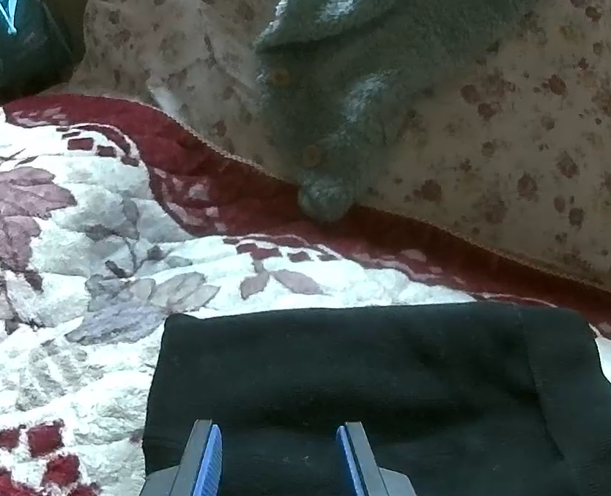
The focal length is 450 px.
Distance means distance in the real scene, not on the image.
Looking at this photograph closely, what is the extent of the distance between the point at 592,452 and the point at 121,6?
85.8 cm

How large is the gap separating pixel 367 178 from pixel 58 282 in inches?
13.60

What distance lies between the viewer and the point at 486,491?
16.0cm

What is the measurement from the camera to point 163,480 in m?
0.086

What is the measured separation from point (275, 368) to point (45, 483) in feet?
0.505

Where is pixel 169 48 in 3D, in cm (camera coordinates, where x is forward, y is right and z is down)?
(63.9, -20.3, -32.1)

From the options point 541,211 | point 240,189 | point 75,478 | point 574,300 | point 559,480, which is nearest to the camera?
point 559,480

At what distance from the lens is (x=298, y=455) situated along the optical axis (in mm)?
181

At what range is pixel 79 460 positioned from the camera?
0.718ft

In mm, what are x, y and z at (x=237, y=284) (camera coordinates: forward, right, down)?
(391, -59, 31)

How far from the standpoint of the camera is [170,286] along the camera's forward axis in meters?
0.395

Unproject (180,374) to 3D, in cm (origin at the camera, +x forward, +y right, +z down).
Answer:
(21.2, -6.2, 6.2)

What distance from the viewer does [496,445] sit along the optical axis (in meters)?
0.190

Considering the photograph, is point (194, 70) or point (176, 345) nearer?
point (176, 345)

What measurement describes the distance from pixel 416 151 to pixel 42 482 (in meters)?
0.495

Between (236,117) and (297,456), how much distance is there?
19.51 inches

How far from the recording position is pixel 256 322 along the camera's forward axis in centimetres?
23.8

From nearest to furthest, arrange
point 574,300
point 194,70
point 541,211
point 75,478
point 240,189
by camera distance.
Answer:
point 75,478 < point 574,300 < point 541,211 < point 240,189 < point 194,70

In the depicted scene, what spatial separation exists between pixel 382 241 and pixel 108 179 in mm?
304

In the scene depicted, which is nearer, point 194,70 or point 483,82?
point 483,82

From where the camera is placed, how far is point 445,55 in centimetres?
49.7

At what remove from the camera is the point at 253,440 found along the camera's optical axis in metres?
0.186

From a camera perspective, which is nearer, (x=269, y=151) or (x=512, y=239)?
(x=512, y=239)
